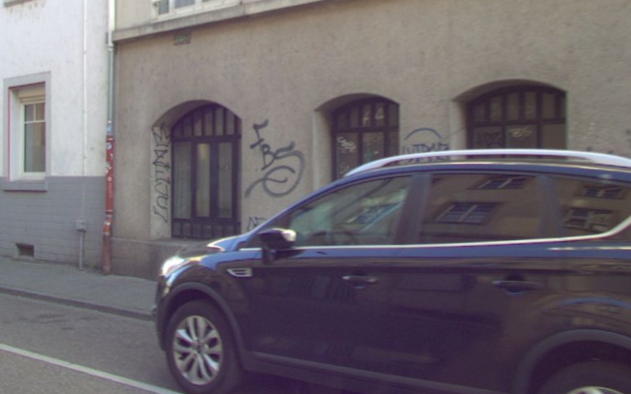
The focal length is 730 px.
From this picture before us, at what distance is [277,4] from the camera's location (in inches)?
336

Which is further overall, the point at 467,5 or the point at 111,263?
the point at 111,263

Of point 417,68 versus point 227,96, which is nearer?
point 417,68

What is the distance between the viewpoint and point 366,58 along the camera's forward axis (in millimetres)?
7977

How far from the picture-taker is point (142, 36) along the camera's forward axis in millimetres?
9982

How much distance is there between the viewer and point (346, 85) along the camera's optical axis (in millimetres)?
8171

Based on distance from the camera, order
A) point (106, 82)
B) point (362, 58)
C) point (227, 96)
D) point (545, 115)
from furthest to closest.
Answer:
1. point (106, 82)
2. point (227, 96)
3. point (362, 58)
4. point (545, 115)

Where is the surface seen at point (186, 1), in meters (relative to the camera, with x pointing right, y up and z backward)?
(-1.78, 2.62, -9.82)

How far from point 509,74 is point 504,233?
140 inches

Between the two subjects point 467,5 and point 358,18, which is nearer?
point 467,5

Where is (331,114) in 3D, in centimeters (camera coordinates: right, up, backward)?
(17, 97, -878)

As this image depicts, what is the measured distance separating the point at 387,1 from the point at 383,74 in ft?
2.53

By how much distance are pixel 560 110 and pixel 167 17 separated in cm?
539

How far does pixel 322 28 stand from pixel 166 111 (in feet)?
9.01

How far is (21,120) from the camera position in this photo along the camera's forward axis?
40.2ft

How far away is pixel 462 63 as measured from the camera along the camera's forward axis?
734 centimetres

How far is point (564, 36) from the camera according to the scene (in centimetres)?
676

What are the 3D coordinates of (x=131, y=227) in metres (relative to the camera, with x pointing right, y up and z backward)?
(-2.67, -0.43, -10.33)

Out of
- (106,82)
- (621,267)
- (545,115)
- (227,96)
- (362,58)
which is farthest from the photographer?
(106,82)

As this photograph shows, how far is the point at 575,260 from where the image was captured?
12.2ft

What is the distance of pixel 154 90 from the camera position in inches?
394

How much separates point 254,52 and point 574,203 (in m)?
5.75

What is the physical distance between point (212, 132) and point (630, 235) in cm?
696
